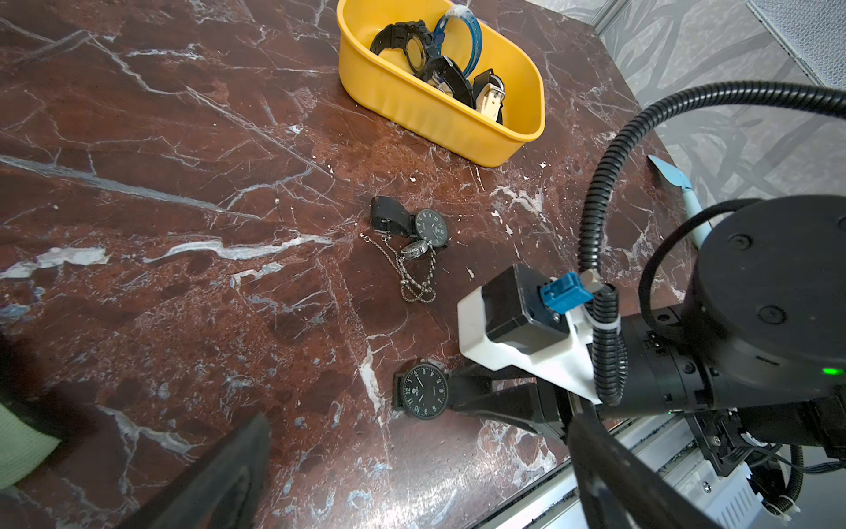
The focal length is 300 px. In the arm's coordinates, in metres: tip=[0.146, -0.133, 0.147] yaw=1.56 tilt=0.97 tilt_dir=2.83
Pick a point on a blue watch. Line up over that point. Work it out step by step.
Blue watch: pixel (465, 17)
Where the gripper would land: (341, 420)
Offset right in the picture ≈ 0.082 m
Offset up in the picture ≈ 0.389 m
Picture right, in the arm's axes = (cos(yaw), sin(yaw)) = (cos(1.56), sin(1.56)) = (0.011, 1.000)
Picture up, in the arm's axes = (-sin(yaw), cos(yaw)) = (-1.000, 0.011)
Move = offset right · picture right + offset up · picture up = 0.082 · (0.011, 1.000) + 0.389 · (-1.000, 0.011) = (-0.388, 0.086) m
Goal = tip + move = (0.146, -0.133) + (-0.388, 0.086) = (-0.242, -0.047) m
Distance to move = √((-0.388)² + 0.086²) = 0.397 m
Lined up before the move (within 0.02 m)? 0.397 ≥ 0.02, so no
